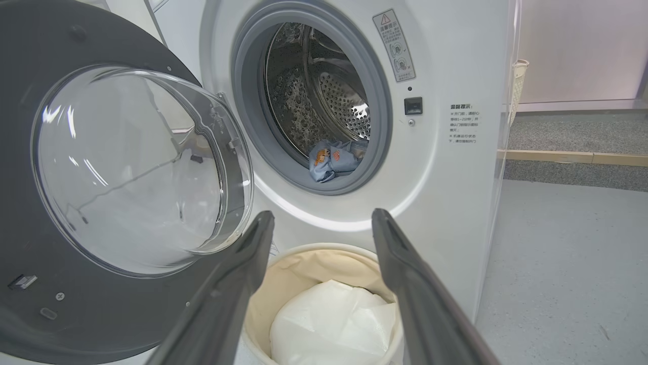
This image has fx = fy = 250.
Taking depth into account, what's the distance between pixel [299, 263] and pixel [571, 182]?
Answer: The vector from pixel [299, 263] to pixel [571, 182] has a length of 92 cm.
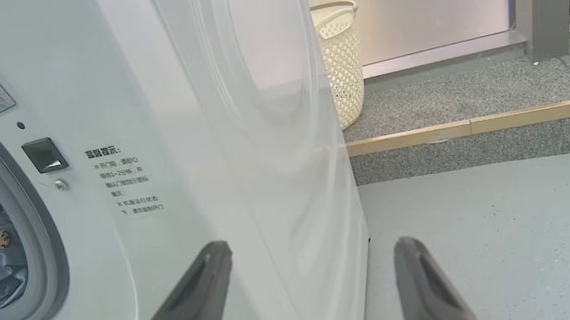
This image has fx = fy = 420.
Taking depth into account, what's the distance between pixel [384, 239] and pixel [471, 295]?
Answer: The vector from pixel [384, 239] to pixel [471, 295] has a length of 21 cm.
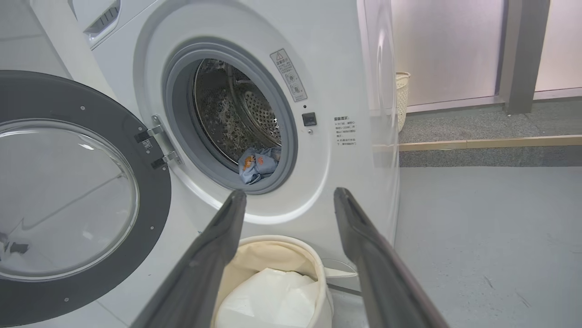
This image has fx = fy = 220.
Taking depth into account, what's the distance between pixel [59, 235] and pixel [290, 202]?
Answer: The vector from pixel [59, 235] to pixel [290, 202] has a length of 49 cm.
